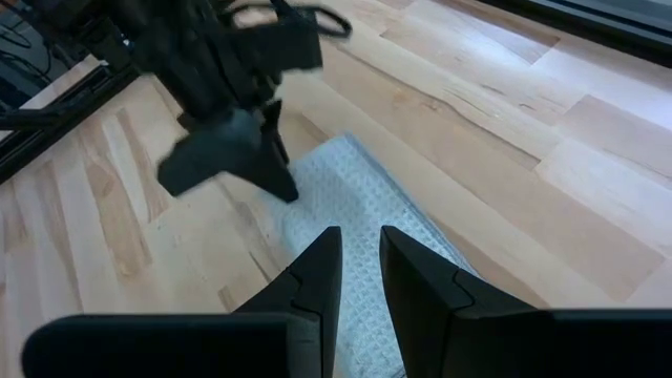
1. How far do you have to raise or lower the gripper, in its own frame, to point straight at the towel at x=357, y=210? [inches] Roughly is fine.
3 in down.
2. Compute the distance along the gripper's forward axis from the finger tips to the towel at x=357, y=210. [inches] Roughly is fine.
7 in.
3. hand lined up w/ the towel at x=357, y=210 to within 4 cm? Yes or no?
No.
